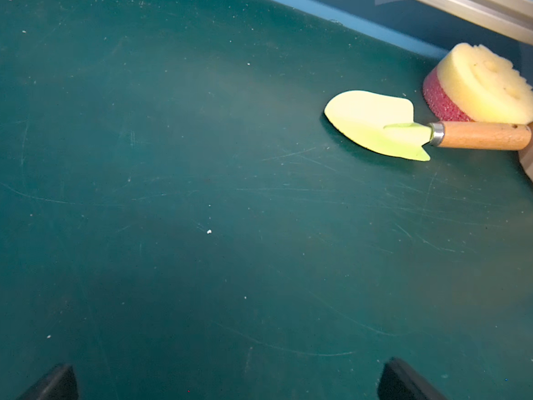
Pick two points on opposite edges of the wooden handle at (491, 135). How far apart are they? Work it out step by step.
Real span ≈ 7.7 cm
Opposite edges: (444, 133), (530, 138)
Apparent span = sqrt((530 - 444)^2 + (138 - 133)^2) = 86 px
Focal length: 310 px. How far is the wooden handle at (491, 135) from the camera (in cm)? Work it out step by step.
Depth = focal length * real span / apparent span = 310 * 7.7 / 86 = 27.8 cm
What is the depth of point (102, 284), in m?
0.16
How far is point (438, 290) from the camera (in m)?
0.21
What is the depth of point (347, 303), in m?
0.19
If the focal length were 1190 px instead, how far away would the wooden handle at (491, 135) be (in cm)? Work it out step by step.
Depth = focal length * real span / apparent span = 1190 * 7.7 / 86 = 106.5 cm
